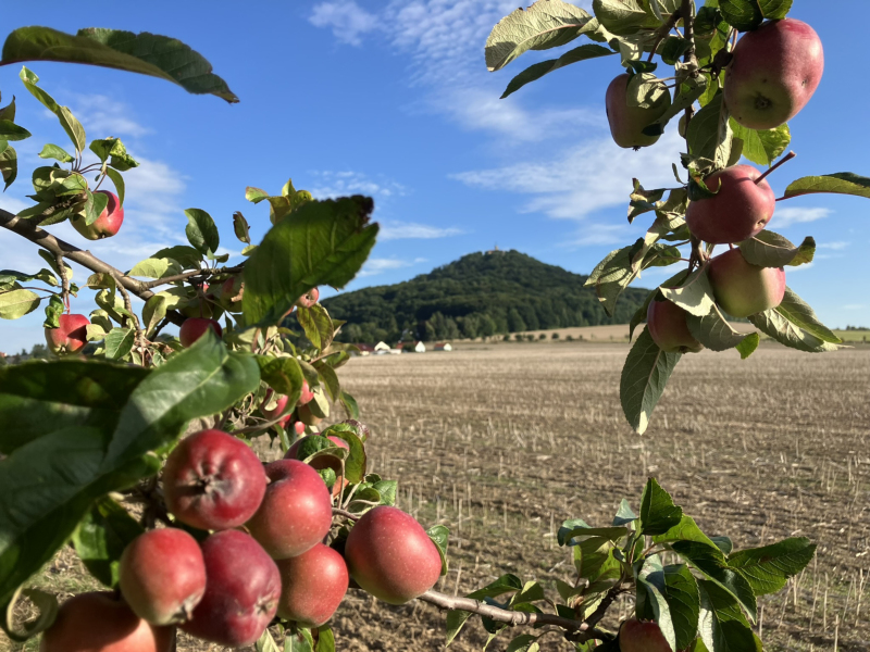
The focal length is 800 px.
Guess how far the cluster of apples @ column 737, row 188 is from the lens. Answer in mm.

484 mm.

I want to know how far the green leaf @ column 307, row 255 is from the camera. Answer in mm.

371 mm.

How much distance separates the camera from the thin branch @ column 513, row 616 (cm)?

60.3 cm.

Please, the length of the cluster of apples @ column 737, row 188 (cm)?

20.8 cm.

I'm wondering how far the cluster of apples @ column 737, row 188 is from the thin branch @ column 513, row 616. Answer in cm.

34.9 cm.

